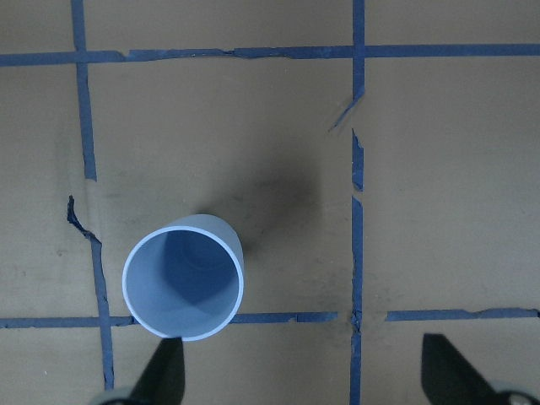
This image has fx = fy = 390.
Distance from camera: which is greater, the spot at <368, 392> or the spot at <334, 38>? Answer: spot at <368, 392>
is the spot at <62, 126> further away than 700 mm from cam Answer: No.
need distance the spot at <26, 50> to the spot at <288, 126>
(Unit: mm) Roughly is fine. Digits only. Answer: 232
How far does the camera sit from the spot at <26, 50>, in mm? Roughly is fine. Digits only. Answer: 329
For this image, determine the depth of the spot at <288, 126>. (Unit: mm) Roughly is fine. Digits only. Answer: 340
